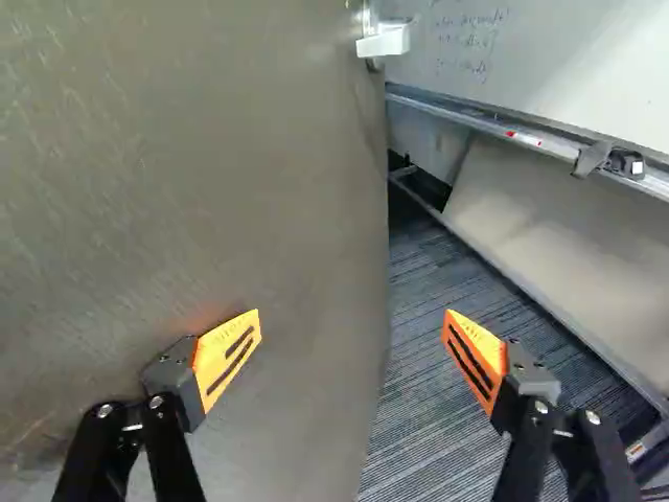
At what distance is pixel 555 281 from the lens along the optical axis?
100.0 cm

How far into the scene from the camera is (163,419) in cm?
9.8

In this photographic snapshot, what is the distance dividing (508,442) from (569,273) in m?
0.655

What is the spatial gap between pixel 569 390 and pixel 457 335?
1087 millimetres

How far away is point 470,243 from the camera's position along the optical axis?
4.350ft

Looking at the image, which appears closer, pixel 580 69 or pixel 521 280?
pixel 580 69

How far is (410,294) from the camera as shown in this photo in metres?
1.226

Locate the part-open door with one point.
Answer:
[240, 156]

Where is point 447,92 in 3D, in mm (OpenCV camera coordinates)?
(451, -722, 1061)

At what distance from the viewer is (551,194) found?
36.90 inches

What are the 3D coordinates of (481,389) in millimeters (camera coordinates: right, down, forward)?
(72, 67, 129)

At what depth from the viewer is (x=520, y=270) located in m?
1.141

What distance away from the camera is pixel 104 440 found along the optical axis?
0.090m

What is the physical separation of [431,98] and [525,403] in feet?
4.603

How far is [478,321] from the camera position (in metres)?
1.082

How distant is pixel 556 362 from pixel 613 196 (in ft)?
2.010

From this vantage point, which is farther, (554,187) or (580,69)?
(554,187)

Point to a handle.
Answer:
(385, 41)

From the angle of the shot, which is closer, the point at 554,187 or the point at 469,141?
the point at 554,187
